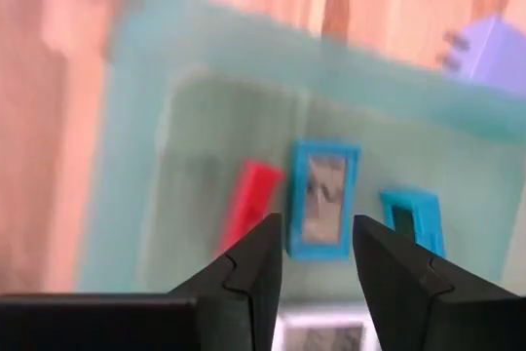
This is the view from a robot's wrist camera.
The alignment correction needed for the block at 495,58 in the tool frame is 11.0cm right and 5.8cm up.
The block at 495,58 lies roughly 15.9cm from the fingertips.
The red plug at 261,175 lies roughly 5.4cm from the fingertips.
